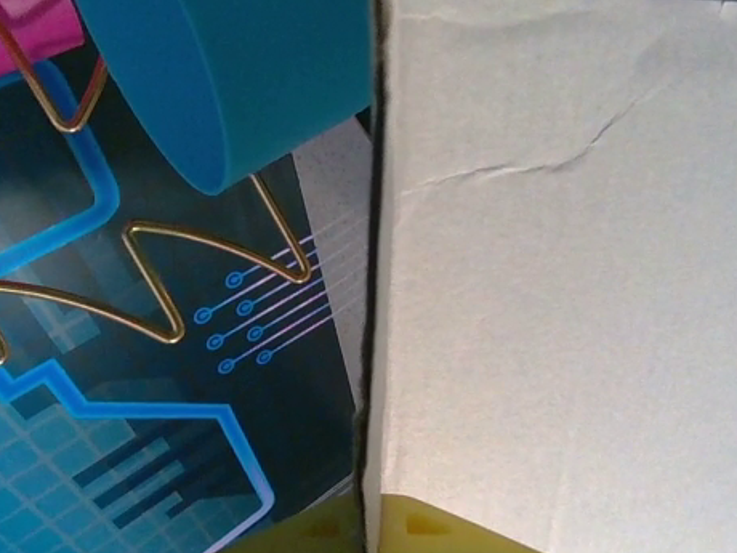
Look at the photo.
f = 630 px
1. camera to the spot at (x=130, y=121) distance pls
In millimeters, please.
441
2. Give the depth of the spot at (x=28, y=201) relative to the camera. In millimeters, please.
424
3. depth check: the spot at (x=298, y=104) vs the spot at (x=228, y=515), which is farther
spot at (x=228, y=515)
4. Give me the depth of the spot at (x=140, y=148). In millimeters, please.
455
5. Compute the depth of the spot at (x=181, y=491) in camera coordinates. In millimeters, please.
667
